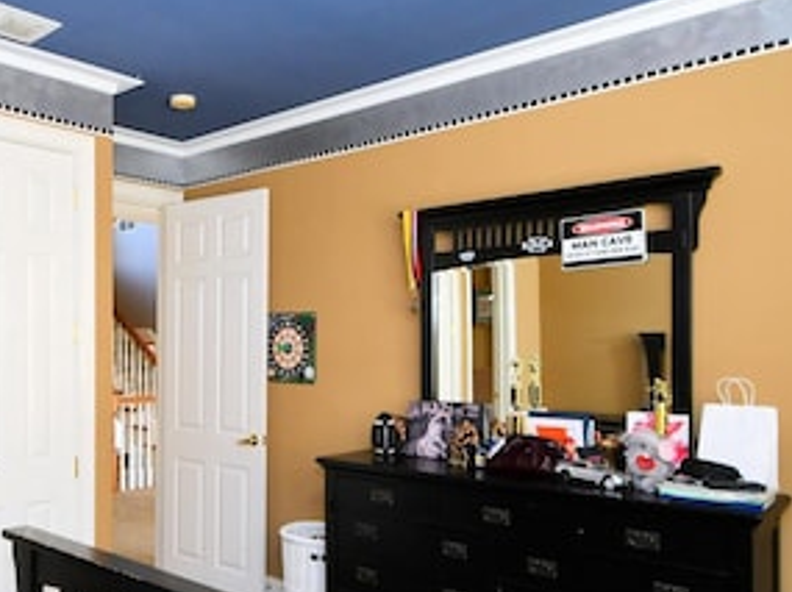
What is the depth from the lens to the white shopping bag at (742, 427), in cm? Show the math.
Opposite edges: (745, 377), (745, 481)
True size across the line of sight ≈ 35.8 cm
Size in pixels = 481 − 377 = 104 px
Focal length ≈ 830 px
Distance = focal length × true size / size in pixels = 830 × 35.8 / 104 = 285.7 cm
